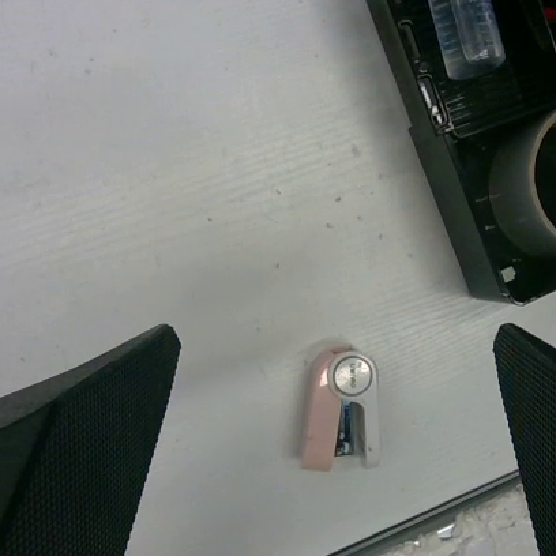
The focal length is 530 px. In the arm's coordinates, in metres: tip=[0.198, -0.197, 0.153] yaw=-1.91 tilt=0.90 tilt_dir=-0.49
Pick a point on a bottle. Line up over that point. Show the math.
Bottle: pixel (466, 26)
Where the gripper would land: (290, 332)
Gap right in the picture: about 0.088 m
Gap up in the picture: about 0.163 m
Picture right, in the arm's axes = (cos(yaw), sin(yaw)) = (cos(-1.91), sin(-1.91)) = (-0.333, -0.943)
Picture up, in the arm's axes = (-sin(yaw), cos(yaw)) = (0.943, -0.333)
Move = gap right * picture right + gap up * picture up = 0.088 * (-0.333, -0.943) + 0.163 * (0.943, -0.333) = (0.124, -0.137) m
Target = tip + move = (0.198, -0.197) + (0.124, -0.137) = (0.322, -0.334) m
Length of the move = sqrt(0.124^2 + (-0.137)^2) = 0.185 m
Lined up before the move (within 0.02 m)? 0.185 >= 0.02, so no
